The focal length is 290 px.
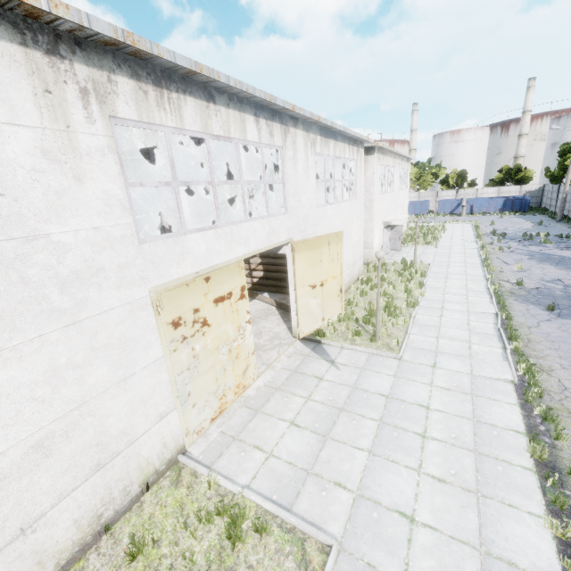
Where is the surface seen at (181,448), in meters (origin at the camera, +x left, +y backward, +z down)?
(2.39, -6.56, 3.74)

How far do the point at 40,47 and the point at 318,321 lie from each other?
10.3 m

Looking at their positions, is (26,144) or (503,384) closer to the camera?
(26,144)

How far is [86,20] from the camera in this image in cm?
386

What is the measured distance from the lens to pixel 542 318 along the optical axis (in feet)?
37.9

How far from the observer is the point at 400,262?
21094 millimetres

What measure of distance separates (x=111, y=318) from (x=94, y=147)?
2759mm

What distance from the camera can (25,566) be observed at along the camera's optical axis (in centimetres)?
417

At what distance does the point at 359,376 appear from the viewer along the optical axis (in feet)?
29.3

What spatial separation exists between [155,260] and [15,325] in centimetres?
228

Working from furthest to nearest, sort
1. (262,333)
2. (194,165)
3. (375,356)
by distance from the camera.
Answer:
1. (194,165)
2. (262,333)
3. (375,356)

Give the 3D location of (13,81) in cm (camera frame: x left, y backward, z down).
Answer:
(342, -359, -256)

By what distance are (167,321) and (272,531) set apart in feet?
14.0

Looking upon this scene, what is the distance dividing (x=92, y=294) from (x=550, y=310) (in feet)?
53.1

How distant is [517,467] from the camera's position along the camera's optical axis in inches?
227

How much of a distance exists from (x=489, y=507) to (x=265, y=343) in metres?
7.62

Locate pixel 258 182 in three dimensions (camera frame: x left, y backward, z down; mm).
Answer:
(786, -8242, -2975)

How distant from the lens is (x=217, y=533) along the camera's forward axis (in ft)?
16.5

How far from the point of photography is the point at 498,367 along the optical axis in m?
8.70

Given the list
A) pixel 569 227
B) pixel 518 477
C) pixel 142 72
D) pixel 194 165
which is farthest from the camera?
pixel 569 227

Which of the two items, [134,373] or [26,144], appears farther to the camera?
[134,373]

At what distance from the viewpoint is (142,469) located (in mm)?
5715

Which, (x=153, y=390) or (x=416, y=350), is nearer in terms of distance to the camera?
(x=153, y=390)
